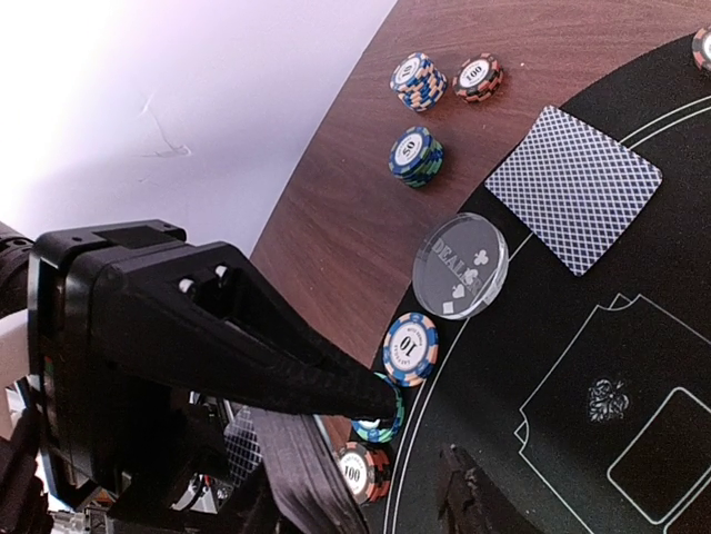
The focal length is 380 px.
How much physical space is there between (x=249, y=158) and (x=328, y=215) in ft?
0.705

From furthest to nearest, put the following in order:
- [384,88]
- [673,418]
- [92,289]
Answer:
[384,88]
[673,418]
[92,289]

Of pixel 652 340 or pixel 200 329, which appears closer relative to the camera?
pixel 200 329

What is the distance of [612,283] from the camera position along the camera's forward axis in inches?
5.43

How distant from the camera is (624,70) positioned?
0.154m

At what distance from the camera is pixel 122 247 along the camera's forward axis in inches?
3.40

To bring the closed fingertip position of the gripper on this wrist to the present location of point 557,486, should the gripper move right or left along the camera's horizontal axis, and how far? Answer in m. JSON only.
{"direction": "right", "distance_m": 0.081}

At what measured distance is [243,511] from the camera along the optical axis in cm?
6.1

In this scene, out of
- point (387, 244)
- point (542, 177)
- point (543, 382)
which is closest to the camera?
point (543, 382)

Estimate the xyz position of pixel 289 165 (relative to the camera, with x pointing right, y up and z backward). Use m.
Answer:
(-0.103, 0.141, -0.524)

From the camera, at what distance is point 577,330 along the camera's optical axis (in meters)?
0.145

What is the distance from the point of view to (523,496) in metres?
0.134

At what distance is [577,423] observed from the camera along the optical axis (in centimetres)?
13.0

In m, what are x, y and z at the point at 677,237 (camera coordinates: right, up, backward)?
(0.132, 0.011, -0.119)

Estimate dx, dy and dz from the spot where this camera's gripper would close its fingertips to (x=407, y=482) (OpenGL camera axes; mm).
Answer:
(24, -66, -92)

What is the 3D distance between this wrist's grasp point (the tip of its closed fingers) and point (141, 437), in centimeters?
8.3

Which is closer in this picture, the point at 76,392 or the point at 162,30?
the point at 76,392

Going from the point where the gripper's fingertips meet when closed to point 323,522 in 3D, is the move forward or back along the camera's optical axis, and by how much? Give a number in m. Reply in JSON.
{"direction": "back", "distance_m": 0.027}

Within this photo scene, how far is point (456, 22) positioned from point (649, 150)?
24.3 cm

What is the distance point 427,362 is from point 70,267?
0.562ft

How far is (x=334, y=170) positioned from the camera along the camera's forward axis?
0.376 m

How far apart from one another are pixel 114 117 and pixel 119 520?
0.479 m

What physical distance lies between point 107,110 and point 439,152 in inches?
16.65

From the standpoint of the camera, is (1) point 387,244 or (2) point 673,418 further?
(1) point 387,244

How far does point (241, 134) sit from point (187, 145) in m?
0.077

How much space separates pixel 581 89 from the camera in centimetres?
17.8

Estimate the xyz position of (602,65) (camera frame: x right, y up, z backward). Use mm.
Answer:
(142, 116, -169)
